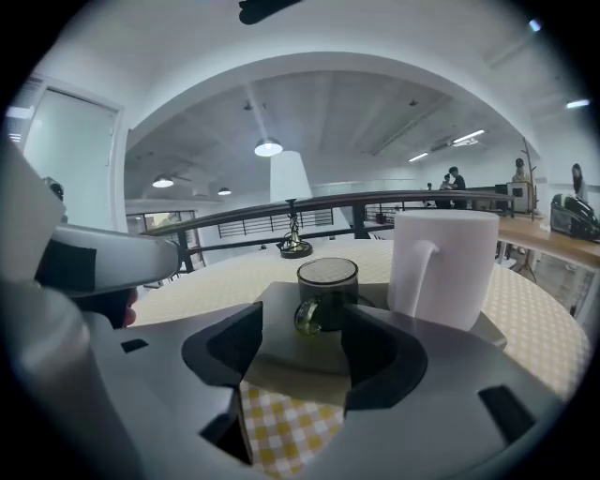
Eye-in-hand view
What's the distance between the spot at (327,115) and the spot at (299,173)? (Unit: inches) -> 146.5
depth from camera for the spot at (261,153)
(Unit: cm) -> 227.1
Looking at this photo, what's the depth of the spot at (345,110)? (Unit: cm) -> 259.0
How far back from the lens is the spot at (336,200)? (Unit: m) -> 0.812
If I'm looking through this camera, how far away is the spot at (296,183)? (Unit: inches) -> 17.6
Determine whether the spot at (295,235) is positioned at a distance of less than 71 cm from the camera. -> Yes
